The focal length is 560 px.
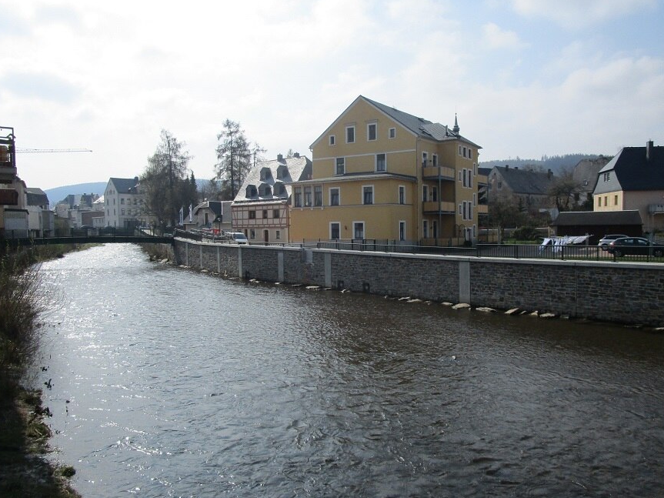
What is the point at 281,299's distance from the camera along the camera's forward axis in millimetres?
29345

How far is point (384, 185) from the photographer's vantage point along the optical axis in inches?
1607

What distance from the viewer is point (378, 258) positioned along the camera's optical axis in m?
29.6

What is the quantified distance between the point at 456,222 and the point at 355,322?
26.5 m

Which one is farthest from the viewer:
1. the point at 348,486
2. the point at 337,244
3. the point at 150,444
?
the point at 337,244

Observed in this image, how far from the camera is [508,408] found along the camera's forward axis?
1185 centimetres

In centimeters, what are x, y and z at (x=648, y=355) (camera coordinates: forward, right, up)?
(1577, 923, -311)

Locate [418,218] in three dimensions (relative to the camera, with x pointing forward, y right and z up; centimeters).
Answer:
(4332, 676, 235)

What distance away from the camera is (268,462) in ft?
31.2

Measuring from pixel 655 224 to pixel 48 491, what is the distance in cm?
5425

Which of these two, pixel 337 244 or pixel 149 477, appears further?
pixel 337 244

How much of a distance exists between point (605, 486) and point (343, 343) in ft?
35.8

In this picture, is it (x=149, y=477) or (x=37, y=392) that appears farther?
(x=37, y=392)

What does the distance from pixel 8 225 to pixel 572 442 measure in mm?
55763

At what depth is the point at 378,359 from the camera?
53.4ft

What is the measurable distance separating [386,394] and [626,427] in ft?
16.6

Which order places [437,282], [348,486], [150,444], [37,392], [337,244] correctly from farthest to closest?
[337,244] → [437,282] → [37,392] → [150,444] → [348,486]

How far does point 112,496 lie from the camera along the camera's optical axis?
27.6 ft

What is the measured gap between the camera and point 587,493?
8.14 metres

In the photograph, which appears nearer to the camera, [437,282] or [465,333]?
[465,333]

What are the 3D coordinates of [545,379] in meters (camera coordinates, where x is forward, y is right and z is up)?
(13.93, 5.46, -3.32)

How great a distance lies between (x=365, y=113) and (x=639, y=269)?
2864 cm

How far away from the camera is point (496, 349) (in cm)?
1713
